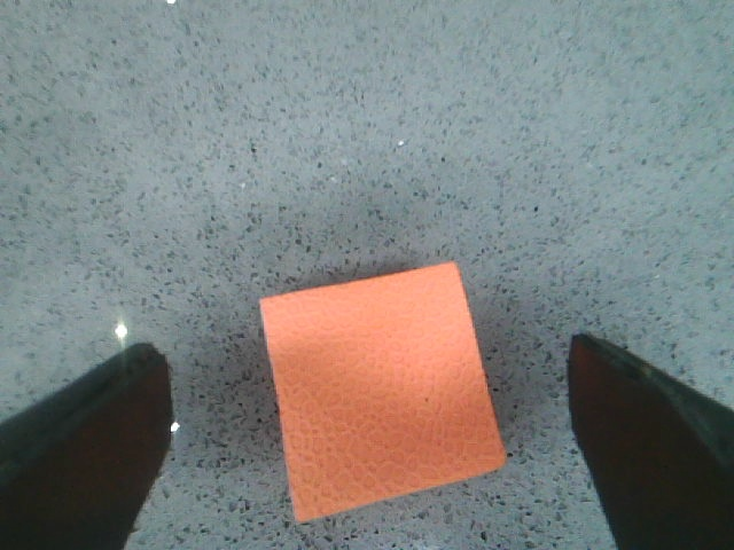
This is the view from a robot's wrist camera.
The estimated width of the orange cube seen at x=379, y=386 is 0.06 meters.
